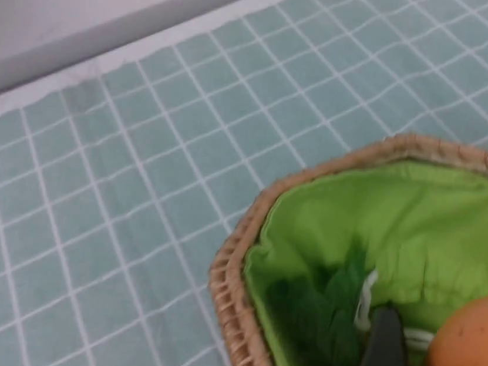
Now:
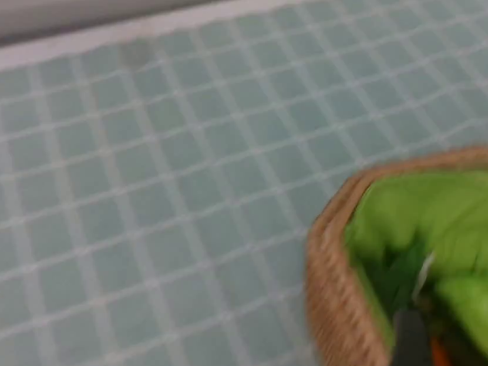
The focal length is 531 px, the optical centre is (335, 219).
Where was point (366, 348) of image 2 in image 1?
out of view
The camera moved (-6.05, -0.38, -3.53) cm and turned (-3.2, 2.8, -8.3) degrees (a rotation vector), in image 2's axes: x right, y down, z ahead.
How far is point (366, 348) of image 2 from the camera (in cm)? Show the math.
Same point in image 1: out of view, so can't triangulate
Depth by eye ~ 24.9 cm
